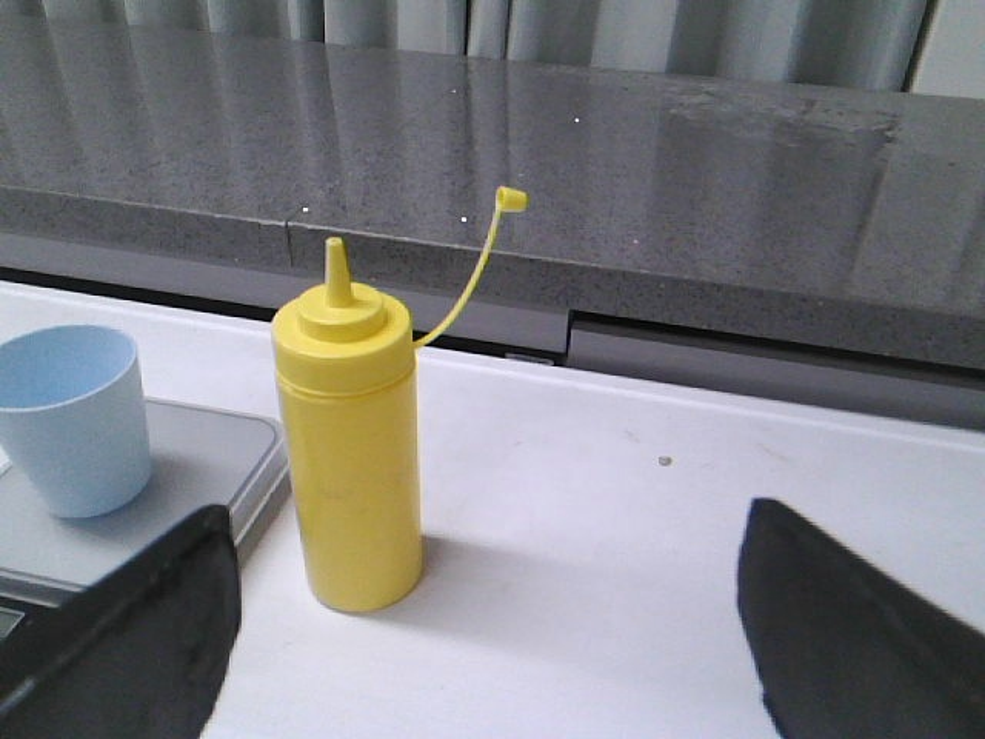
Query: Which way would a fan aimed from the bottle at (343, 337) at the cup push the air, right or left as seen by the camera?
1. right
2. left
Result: 2
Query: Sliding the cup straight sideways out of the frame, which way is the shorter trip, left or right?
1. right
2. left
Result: 2
